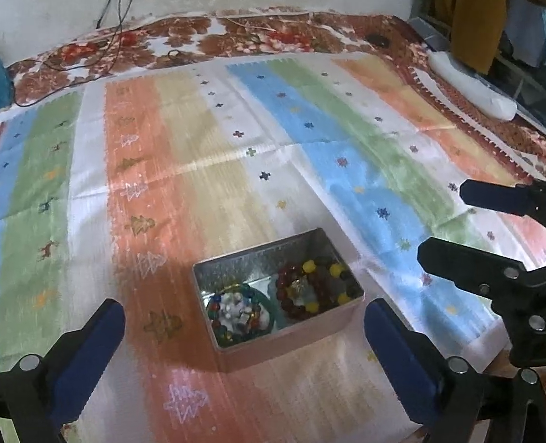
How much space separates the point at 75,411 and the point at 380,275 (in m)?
0.338

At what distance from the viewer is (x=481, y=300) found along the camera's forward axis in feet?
1.083

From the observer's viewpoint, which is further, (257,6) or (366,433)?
(257,6)

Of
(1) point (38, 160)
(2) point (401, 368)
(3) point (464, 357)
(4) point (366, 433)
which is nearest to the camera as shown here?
(2) point (401, 368)

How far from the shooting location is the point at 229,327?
11.26 inches

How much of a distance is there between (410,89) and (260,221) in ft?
2.277

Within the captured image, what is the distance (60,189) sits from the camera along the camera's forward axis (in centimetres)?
37.3

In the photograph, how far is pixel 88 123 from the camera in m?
0.486

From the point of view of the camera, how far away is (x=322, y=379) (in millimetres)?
257

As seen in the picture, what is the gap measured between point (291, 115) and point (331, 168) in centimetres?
16.3

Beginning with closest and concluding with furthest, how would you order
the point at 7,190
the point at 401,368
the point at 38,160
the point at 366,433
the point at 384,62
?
the point at 401,368 → the point at 366,433 → the point at 7,190 → the point at 38,160 → the point at 384,62

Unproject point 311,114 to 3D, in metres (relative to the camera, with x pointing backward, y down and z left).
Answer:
(-0.572, -0.216, -0.082)

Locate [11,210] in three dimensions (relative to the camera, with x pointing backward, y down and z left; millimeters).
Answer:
(-336, -17, 413)

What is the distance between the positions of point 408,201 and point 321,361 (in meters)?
0.295

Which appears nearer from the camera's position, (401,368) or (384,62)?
(401,368)

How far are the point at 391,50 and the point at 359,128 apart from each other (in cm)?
63.7

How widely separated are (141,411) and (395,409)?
0.792 ft

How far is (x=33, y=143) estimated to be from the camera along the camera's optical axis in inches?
17.36

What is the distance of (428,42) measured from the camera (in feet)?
3.159

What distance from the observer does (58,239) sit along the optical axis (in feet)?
1.054

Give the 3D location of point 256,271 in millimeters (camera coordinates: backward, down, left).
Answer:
(-318, 55, 17)

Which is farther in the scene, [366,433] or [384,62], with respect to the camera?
[384,62]

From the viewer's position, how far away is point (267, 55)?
30.58 inches
